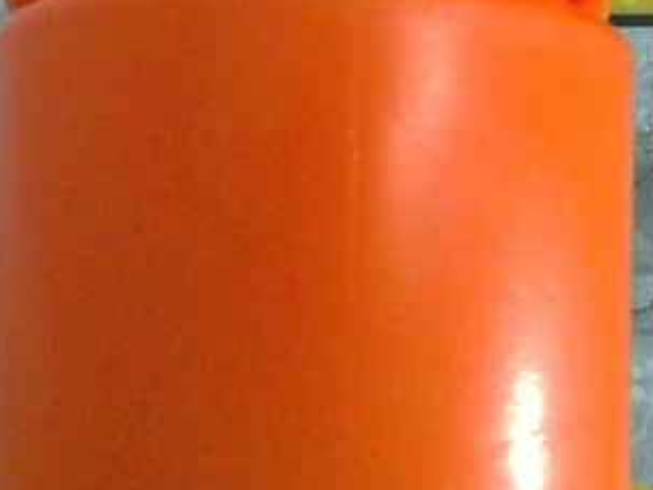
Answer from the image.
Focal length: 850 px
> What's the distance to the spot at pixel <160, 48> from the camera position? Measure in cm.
Approximately 5 centimetres
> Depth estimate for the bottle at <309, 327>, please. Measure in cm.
Approximately 5 centimetres
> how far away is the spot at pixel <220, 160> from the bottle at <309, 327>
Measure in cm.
Approximately 1 centimetre
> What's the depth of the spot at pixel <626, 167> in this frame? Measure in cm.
Approximately 7 centimetres
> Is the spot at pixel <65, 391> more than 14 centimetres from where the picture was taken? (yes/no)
No
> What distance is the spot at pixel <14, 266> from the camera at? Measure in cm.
Approximately 6 centimetres
